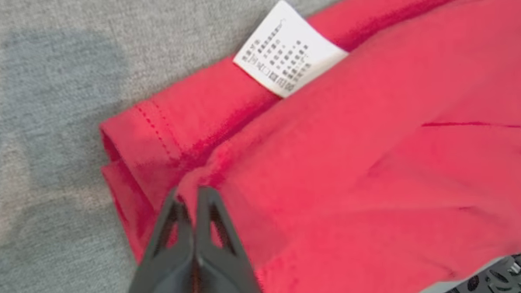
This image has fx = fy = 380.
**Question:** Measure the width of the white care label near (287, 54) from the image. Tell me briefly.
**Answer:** Probably around 1.2 inches.

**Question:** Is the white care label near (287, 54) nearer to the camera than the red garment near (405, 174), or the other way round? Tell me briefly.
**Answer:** The white care label is closest.

